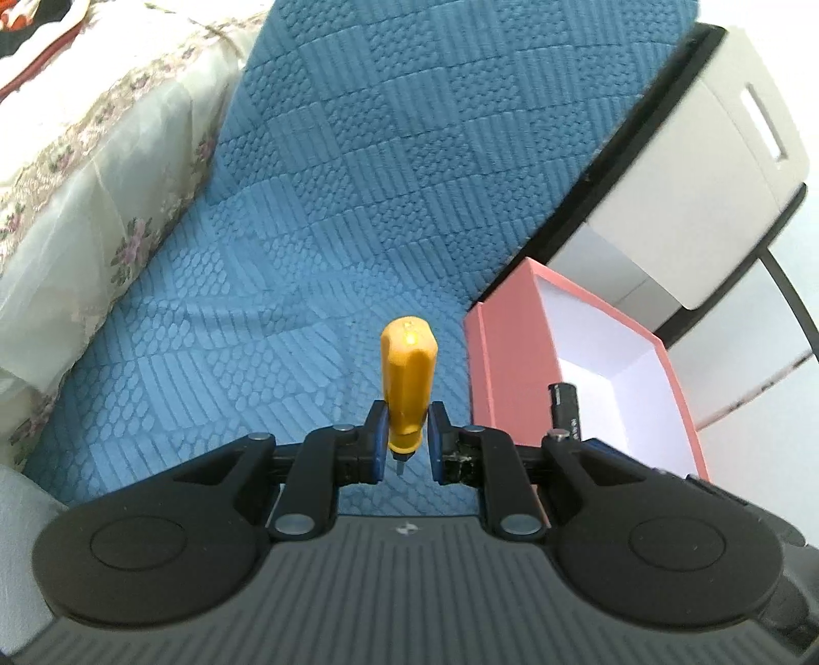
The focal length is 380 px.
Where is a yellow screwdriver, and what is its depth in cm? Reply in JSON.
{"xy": [408, 342], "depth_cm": 13.0}
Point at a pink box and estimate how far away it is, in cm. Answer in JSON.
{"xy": [541, 331], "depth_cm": 34.2}
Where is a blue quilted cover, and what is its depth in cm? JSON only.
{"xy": [396, 144], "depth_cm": 35.4}
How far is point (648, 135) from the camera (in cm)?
30.8
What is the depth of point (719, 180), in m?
0.33
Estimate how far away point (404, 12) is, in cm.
25.6
